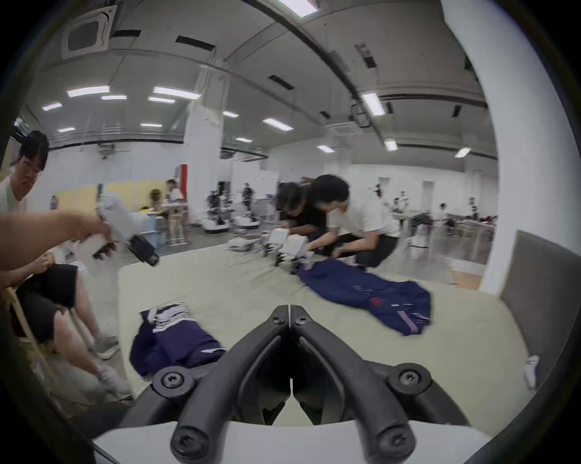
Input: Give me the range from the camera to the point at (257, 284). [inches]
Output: Depth: 28 in.
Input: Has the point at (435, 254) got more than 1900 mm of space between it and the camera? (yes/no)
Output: Yes
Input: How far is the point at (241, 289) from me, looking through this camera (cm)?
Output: The camera is 68 cm from the point at (241, 289).
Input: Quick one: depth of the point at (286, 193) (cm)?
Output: I'd estimate 127 cm.
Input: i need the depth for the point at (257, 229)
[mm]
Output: I'd estimate 4259 mm.
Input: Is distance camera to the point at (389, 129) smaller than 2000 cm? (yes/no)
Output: Yes
